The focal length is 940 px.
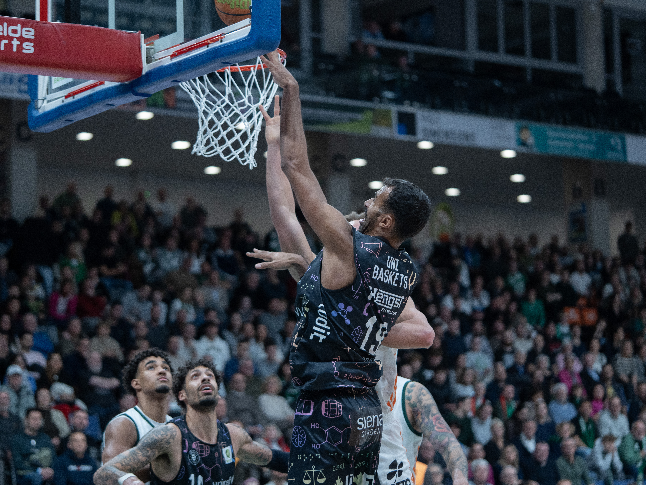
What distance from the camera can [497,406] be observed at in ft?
47.1

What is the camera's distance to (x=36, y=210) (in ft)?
57.3

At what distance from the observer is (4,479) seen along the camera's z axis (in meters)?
10.1

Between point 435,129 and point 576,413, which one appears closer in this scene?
point 576,413

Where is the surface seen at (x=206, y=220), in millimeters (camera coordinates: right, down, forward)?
(-2611, -484, 20979)

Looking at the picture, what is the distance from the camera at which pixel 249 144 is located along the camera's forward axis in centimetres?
622

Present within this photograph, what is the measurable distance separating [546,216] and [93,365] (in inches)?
742

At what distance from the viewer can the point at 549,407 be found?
15.0 meters

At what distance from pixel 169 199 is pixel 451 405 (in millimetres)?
10832

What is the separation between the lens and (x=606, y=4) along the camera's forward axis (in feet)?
77.8

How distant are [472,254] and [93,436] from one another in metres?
11.2

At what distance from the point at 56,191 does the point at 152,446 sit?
54.5ft

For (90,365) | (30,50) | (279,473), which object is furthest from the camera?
(90,365)

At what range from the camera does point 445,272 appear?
18.9 metres

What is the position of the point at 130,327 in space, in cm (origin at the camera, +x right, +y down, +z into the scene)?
(-271, 120, 1317)

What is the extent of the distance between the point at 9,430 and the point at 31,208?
6.99 meters

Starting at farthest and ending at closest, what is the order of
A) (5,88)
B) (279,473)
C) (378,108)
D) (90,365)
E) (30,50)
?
(378,108), (5,88), (90,365), (279,473), (30,50)

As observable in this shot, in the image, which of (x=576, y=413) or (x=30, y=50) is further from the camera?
(x=576, y=413)

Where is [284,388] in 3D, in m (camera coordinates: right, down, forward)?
(-0.55, 2.08, 13.30)

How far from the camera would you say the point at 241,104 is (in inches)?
257

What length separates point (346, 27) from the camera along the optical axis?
66.3 ft

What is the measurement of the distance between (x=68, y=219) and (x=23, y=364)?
4660 mm

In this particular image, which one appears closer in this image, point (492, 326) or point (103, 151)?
point (492, 326)
